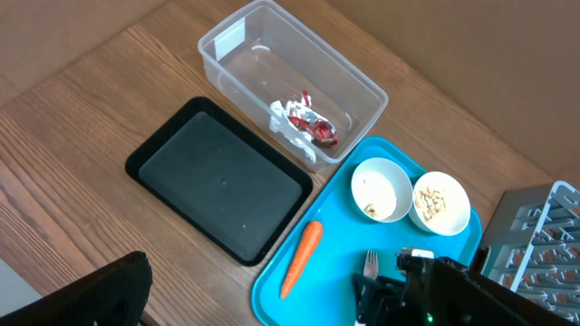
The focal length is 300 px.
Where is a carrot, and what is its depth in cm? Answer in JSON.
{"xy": [313, 231], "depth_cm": 49.9}
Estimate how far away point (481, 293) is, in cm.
7.1
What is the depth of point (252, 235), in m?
0.504
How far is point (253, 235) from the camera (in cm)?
50.4
